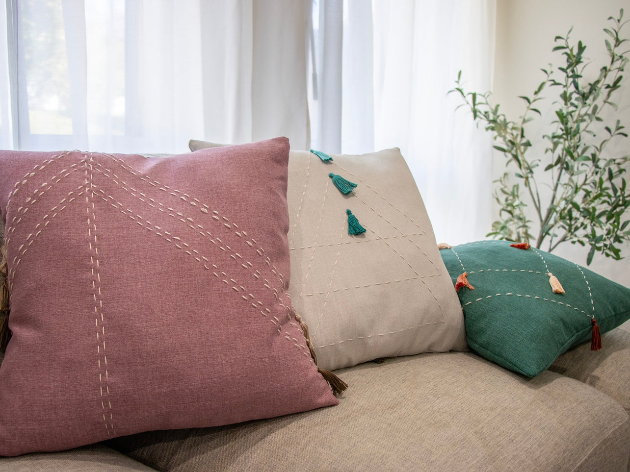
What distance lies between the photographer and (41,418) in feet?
2.03

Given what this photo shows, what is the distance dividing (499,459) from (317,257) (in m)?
0.47

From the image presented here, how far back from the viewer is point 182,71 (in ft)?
4.75

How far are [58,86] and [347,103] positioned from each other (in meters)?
1.08

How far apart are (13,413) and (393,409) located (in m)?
0.56

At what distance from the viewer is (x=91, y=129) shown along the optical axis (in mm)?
1312

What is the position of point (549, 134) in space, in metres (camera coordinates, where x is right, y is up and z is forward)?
(1.24, 0.53, 2.46)

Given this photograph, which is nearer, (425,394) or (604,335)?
(425,394)

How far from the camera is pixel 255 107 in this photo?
1.66 m

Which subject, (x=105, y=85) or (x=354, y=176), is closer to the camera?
(x=354, y=176)

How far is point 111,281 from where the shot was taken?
2.19ft

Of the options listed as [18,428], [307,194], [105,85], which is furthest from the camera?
[105,85]

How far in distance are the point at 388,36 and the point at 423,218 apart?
4.07 ft

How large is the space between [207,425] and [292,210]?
447 millimetres

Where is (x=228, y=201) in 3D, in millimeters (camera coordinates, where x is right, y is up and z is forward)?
(-140, 57, 767)

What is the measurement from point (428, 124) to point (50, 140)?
164 centimetres

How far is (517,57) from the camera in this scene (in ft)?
8.43

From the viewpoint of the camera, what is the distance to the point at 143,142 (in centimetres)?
139

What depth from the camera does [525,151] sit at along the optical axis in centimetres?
256

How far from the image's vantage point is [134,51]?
4.39 feet

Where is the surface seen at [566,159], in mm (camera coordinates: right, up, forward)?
(1246, 379, 2312)

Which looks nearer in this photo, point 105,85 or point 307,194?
point 307,194

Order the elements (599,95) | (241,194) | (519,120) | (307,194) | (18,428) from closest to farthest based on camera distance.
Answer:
(18,428) < (241,194) < (307,194) < (599,95) < (519,120)
